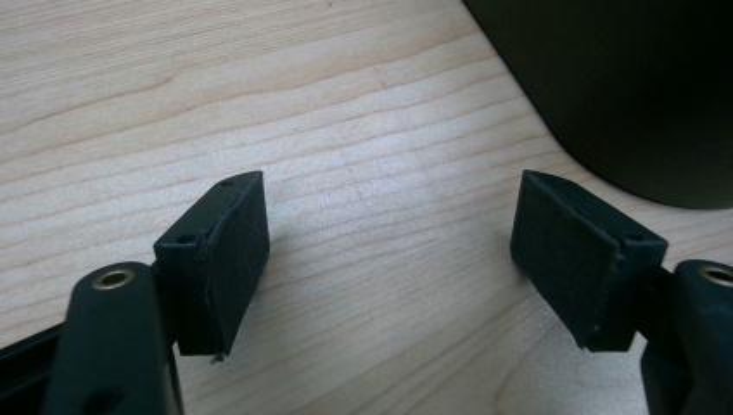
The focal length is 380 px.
(1) Please report the distance between the lens and point (346, 289).
Solution: 9.9 cm
(2) Please report the distance between the lens and point (111, 101).
Solution: 12.5 cm
(3) Please report the distance between the lens and point (40, 109).
Solution: 12.4 cm
(4) Please report the distance between the lens and point (414, 223).
Solution: 10.7 cm
